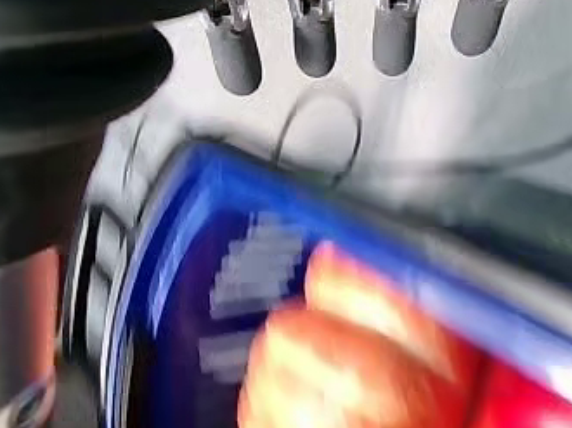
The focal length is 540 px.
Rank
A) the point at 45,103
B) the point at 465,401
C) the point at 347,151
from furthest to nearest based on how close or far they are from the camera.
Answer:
the point at 347,151 → the point at 465,401 → the point at 45,103

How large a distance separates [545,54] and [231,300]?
407mm

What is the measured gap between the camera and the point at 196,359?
42.3cm

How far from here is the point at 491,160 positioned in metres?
0.57

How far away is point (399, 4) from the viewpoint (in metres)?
0.17

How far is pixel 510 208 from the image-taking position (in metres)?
0.54

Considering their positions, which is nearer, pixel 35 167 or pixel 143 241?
pixel 35 167

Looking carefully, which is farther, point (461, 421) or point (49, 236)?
point (461, 421)

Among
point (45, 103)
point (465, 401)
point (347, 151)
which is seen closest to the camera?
point (45, 103)

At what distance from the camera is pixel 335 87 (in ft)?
2.54

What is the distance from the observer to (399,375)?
1.059 feet

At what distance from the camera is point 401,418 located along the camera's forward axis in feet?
1.05

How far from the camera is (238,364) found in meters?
0.44

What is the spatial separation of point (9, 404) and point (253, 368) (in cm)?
31.0

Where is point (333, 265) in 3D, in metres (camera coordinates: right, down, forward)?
(0.032, 0.035, 0.371)

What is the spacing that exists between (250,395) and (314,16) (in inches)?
10.70

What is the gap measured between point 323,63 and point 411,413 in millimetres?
228

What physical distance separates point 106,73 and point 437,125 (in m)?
0.61

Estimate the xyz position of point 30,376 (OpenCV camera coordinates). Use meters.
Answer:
(-0.029, 0.019, 0.069)

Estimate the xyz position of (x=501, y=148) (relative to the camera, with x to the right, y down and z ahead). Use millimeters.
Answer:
(229, -70, 561)

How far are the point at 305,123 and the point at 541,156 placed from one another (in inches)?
14.63

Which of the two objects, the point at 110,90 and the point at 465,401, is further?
the point at 465,401

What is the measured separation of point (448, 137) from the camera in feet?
2.02
